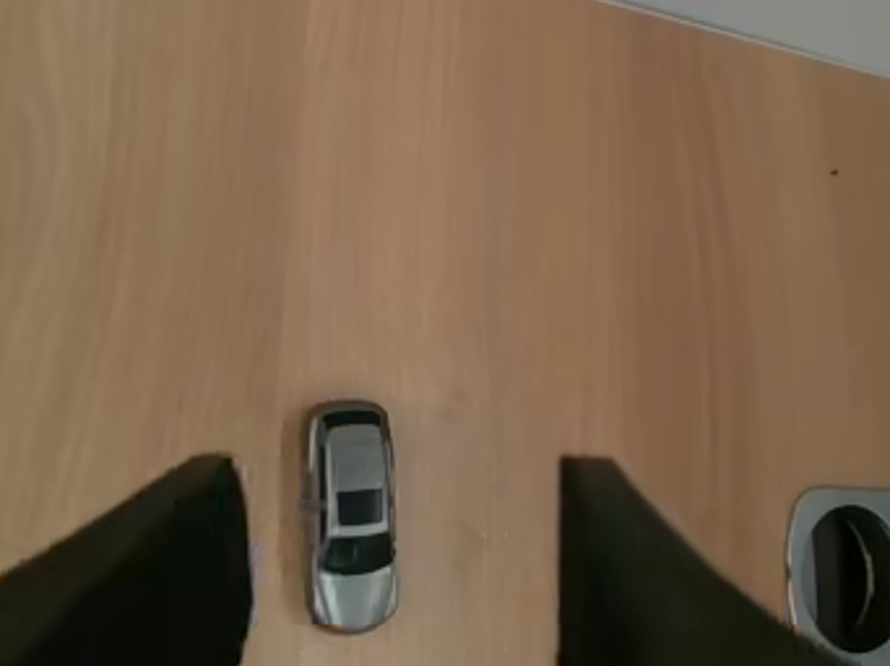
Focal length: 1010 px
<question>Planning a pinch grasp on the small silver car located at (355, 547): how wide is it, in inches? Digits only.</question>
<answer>0.9</answer>
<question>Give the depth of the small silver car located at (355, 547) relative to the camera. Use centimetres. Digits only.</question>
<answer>29.6</answer>
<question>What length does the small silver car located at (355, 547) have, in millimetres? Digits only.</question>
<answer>67</answer>
